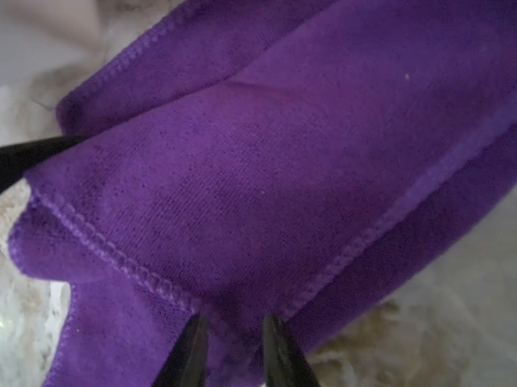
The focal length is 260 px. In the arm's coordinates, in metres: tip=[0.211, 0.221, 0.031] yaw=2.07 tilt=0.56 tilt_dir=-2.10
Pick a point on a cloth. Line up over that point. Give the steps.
Cloth: pixel (272, 150)
Where the gripper would land: (241, 322)
Error right in the image ≈ 0.011 m
Error up in the image ≈ 0.060 m
Image right, in the arm's axes = (cos(yaw), sin(yaw)) = (cos(2.07), sin(2.07)) = (-0.479, 0.878)
Image up, in the arm's axes = (-sin(yaw), cos(yaw)) = (-0.878, -0.479)
Move = error right × image right + error up × image up = 0.011 × (-0.479, 0.878) + 0.060 × (-0.878, -0.479) = (-0.058, -0.019) m
Goal = tip + move = (0.211, 0.221) + (-0.058, -0.019) = (0.153, 0.202) m
Length of the move = √((-0.058)² + (-0.019)²) = 0.061 m
Lined up before the move (within 0.02 m)? 0.061 ≥ 0.02, so no
